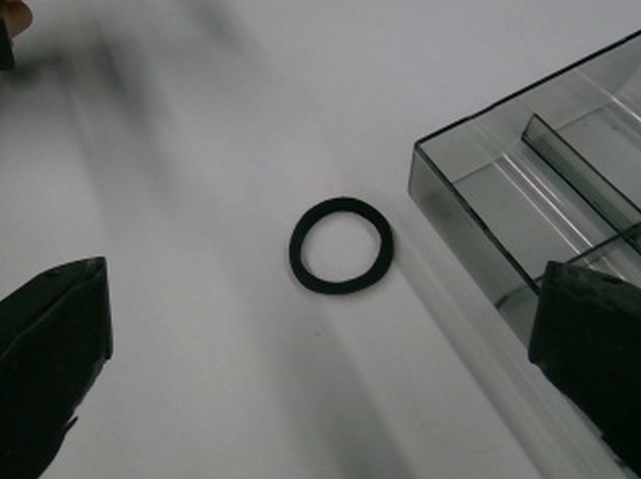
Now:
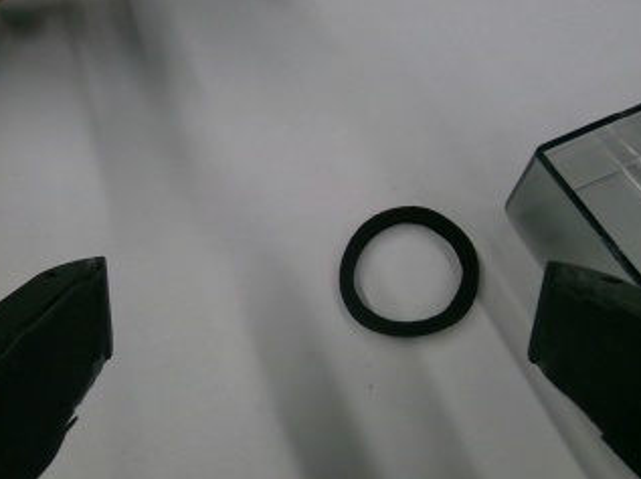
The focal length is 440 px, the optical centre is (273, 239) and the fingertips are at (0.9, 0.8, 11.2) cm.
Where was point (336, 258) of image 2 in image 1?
[286, 241]
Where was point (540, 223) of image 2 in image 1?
[436, 204]
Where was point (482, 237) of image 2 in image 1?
[394, 216]
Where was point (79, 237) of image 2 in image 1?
[79, 244]
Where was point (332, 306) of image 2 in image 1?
[285, 277]
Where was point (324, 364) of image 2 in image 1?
[280, 321]
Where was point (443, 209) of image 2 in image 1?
[365, 197]
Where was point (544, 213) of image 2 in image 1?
[437, 197]
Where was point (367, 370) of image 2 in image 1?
[313, 322]
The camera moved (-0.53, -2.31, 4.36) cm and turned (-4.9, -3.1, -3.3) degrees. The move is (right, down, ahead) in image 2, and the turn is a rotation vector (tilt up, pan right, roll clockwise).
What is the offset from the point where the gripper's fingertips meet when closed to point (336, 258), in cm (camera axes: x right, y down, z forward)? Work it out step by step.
In image 1: (286, 241)
Lens distortion: small
With the camera's turn undone = (286, 241) rotated by (4.9, 3.1, 3.3) degrees = (311, 205)
Parallax in y = 205 − 258 = -53 px
Pixels from centre = 205 − 239 = -34 px
Depth = (focal length × move down − pixels from centre × move ahead) ÷ parallax = (440 × (-2.31) − (-34) × 4.36) ÷ (-53) = (-1016.4 − (-148.24)) ÷ (-53) = -868.16 ÷ (-53) = 16.4 cm
Right of the camera = (x − centre x) × depth ÷ focal length = (336 − 273) × 16.4 ÷ 440 = 2.3 cm
Down from the camera = (y − centre y) × depth ÷ focal length = (258 − 239) × 16.4 ÷ 440 = 0.7 cm
Offset = (right, down, depth) − fingertips = (2.3, 0.7, 16.4) − (0.9, 0.8, 11.2) = (1.4, -0.1, 5.2) cm
If I closed now, would that point be between the fingertips? no
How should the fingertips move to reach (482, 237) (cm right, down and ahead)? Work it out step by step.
In image 1: (394, 216)
Lens distortion: small
With the camera's turn undone = (394, 216) rotated by (4.9, 3.1, 3.3) degrees = (423, 185)
Parallax in x = 423 − 482 = -59 px
Pixels from centre = 423 − 273 = 150 px
Depth = (focal length × move right − pixels from centre × move ahead) ÷ parallax = (440 × (-0.53) − 150 × 4.36) ÷ (-59) = (-233.2 − 654) ÷ (-59) = -887.2 ÷ (-59) = 15.0 cm
Right of the camera = (x − centre x) × depth ÷ focal length = (482 − 273) × 15.0 ÷ 440 = 7.1 cm
Down from the camera = (y − centre y) × depth ÷ focal length = (237 − 239) × 15.0 ÷ 440 = -0.1 cm
Offset = (right, down, depth) − fingertips = (7.1, -0.1, 15.0) − (0.9, 0.8, 11.2) = (6.2, -0.9, 3.8) cm
If I closed now, would that point be between the fingertips? no
